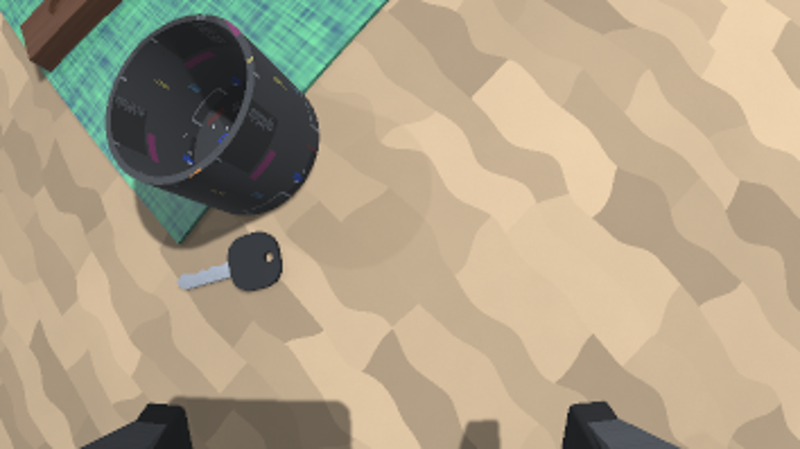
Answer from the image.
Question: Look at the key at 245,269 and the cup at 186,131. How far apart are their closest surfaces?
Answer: 0.7 cm

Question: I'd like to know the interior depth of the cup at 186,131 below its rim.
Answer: 5.6 cm

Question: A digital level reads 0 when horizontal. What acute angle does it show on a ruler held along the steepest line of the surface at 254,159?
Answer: 90°

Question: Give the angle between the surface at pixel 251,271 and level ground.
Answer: 1°

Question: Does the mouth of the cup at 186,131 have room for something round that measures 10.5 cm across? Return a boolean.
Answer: false

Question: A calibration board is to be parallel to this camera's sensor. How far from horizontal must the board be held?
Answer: 15°

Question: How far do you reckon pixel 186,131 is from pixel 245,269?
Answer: 6.4 cm

